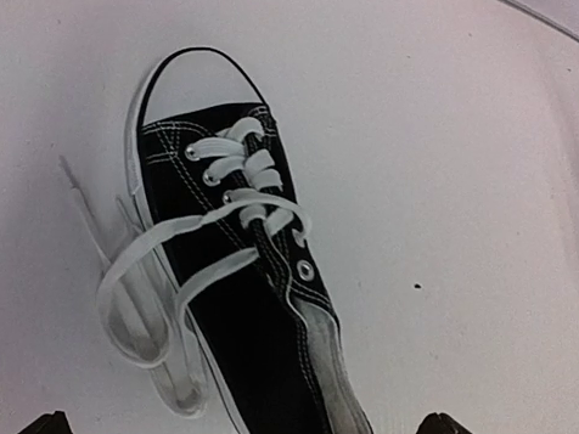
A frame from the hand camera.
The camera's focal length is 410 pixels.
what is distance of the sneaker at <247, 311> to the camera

In camera coordinates, the sneaker at <247, 311> has a depth of 0.19m.

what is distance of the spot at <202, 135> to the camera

In camera coordinates, the spot at <202, 135> has a depth of 0.21m.

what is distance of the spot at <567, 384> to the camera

In camera coordinates, the spot at <567, 384> has a depth of 0.30m.

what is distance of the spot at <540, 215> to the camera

In camera coordinates, the spot at <540, 215> has a depth of 0.35m.

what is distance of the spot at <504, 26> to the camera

In camera coordinates, the spot at <504, 26> has a depth of 0.44m.

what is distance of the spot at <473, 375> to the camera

In camera coordinates, the spot at <473, 375> has a depth of 0.27m.

